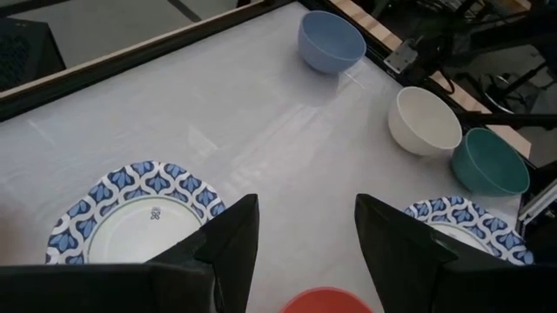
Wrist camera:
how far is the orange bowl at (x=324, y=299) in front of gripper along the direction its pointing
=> 160 millimetres
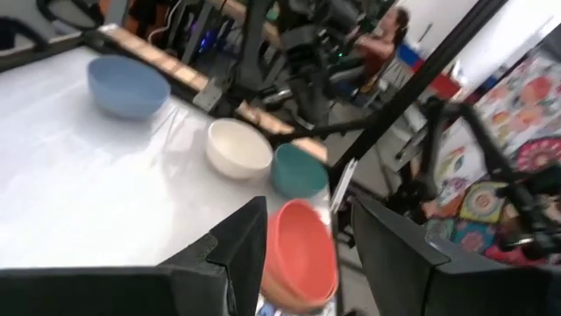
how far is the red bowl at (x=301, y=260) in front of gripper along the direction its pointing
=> 300 millimetres
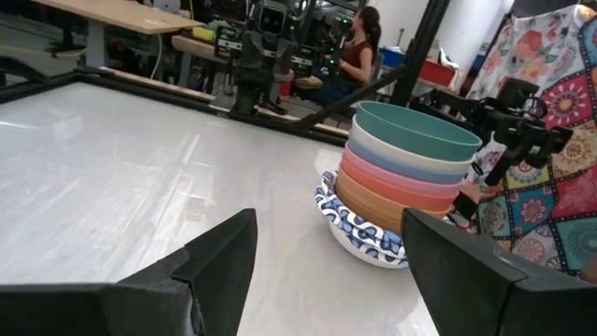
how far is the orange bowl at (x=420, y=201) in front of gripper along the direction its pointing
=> 206 millimetres
